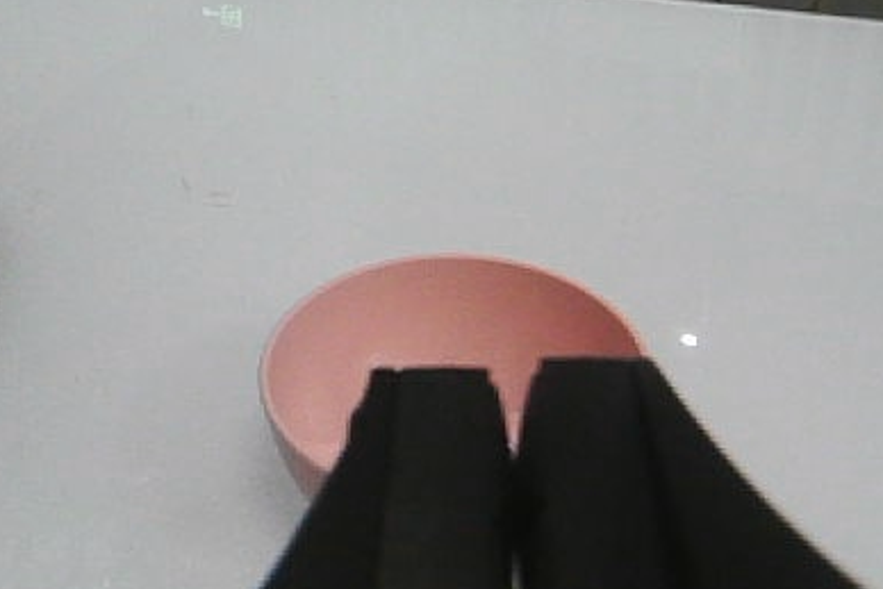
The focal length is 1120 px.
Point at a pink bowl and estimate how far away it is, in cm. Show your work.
Pixel: (431, 310)
Opposite edges: (265, 400), (610, 307)
Apparent size = sqrt((610 - 265)^2 + (400 - 307)^2) = 357 px
True size ≈ 13.3 cm
Depth = focal length * true size / apparent size = 1120 * 13.3 / 357 = 41.7 cm
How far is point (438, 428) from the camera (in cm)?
10.1
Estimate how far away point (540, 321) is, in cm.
43.7
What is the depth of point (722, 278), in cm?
55.4
